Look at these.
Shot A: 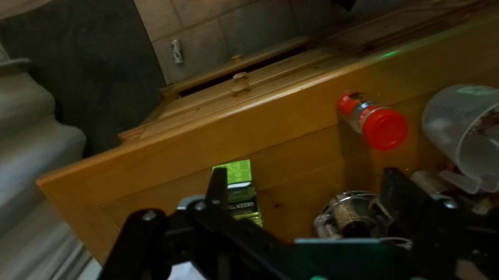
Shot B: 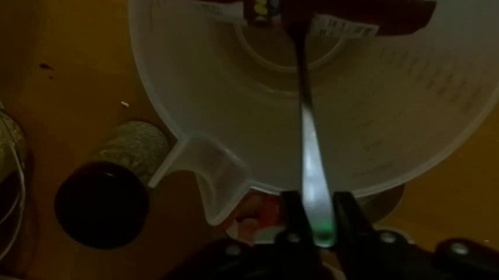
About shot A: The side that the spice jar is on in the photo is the right.
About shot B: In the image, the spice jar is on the left.
